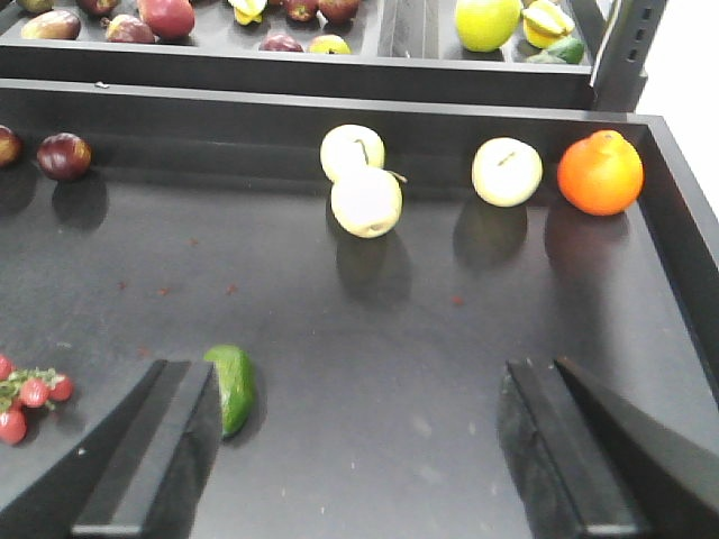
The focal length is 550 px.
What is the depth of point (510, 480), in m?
0.45
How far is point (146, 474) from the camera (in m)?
0.08
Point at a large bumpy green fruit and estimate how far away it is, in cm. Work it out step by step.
Position in the image: (485, 23)
Opposite edges: (455, 26), (517, 26)
Size in the image = 517 - 455 = 62 px
True size ≈ 10.2 cm
Distance from the camera = focal length * true size / size in the image = 550 * 10.2 / 62 = 90.5 cm
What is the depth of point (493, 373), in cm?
52.8
